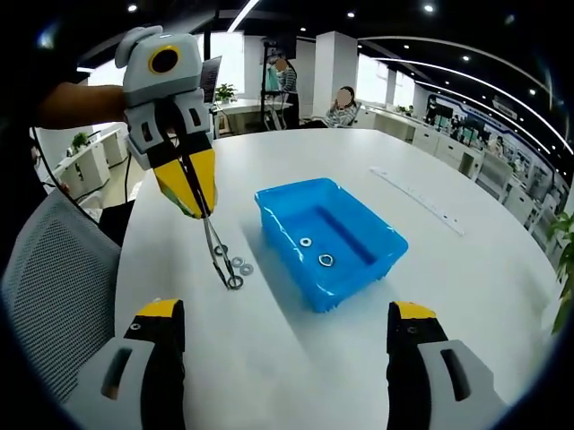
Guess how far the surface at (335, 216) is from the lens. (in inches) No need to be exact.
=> 11 inches
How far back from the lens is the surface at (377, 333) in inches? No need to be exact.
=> 6 inches
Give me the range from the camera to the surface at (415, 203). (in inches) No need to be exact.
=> 14 inches
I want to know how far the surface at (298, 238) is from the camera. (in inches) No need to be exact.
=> 10 inches
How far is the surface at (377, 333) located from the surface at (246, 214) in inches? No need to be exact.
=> 10 inches
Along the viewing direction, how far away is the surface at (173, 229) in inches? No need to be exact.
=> 10 inches
